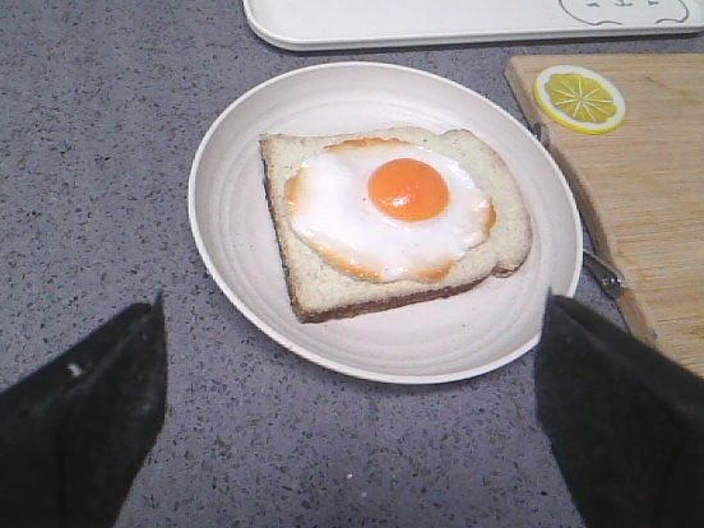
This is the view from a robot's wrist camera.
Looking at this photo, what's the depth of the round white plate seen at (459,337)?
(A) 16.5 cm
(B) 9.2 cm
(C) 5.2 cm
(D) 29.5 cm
D
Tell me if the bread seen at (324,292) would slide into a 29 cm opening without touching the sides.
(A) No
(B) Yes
B
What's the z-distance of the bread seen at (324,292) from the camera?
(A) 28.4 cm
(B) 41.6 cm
A
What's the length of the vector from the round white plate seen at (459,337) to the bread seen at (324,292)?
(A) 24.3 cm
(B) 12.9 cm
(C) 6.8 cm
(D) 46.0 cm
C
